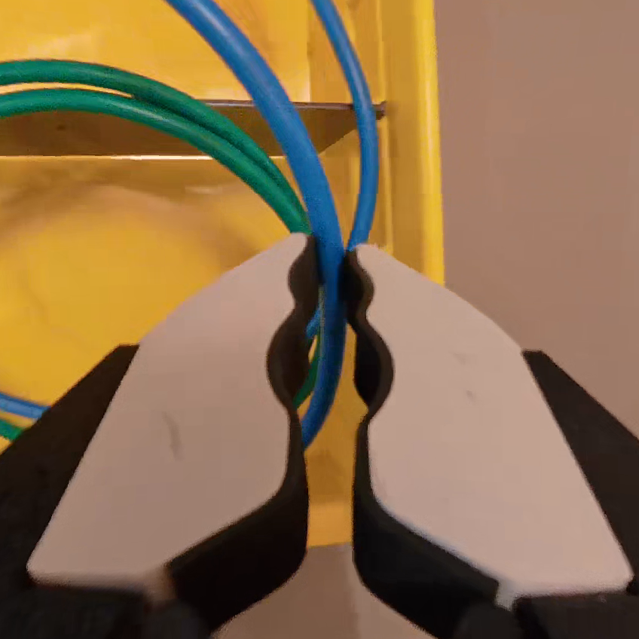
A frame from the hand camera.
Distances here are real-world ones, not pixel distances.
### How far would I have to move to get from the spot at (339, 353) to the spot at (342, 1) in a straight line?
approximately 141 mm

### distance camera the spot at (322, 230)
approximately 129 mm

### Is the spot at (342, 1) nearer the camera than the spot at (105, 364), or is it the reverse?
the spot at (105, 364)

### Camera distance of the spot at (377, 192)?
approximately 199 mm

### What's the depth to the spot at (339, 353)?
approximately 146 mm

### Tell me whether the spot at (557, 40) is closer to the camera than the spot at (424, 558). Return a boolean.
false

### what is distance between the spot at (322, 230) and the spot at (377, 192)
approximately 76 mm

